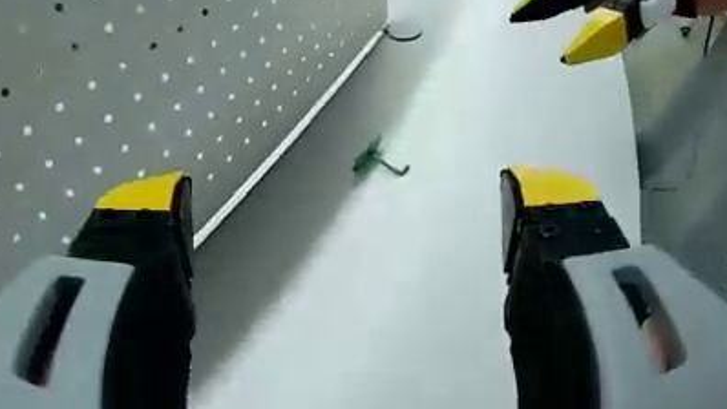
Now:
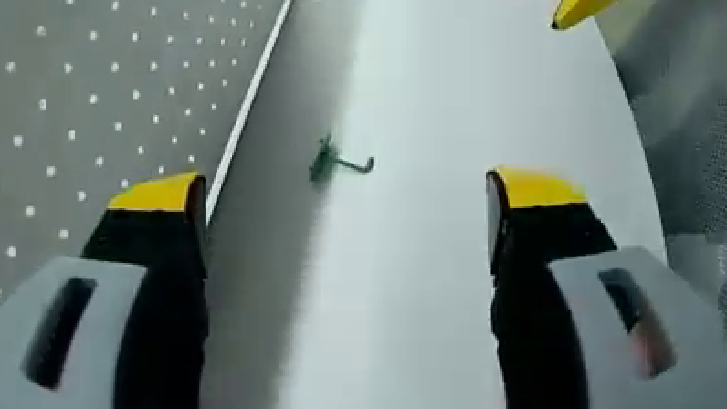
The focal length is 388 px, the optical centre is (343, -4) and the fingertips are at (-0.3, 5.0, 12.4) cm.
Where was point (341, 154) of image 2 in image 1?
[384, 156]
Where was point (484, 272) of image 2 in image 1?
[499, 271]
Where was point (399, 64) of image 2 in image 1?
[454, 103]
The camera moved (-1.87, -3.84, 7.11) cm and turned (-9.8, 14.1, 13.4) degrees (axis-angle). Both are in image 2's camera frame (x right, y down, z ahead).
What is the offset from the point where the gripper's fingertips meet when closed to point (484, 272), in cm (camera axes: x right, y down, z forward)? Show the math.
Match in image 1: (499, 271)
Lens distortion: too large to triangulate
Depth: about 19.4 cm
Right of the camera: about 9.3 cm
Down from the camera: about 18.2 cm
From the fingertips = (right, down, depth) - fingertips = (9.3, 18.2, 19.4) - (-0.3, 5.0, 12.4) = (9.6, 13.2, 7.0) cm
Between the fingers? no
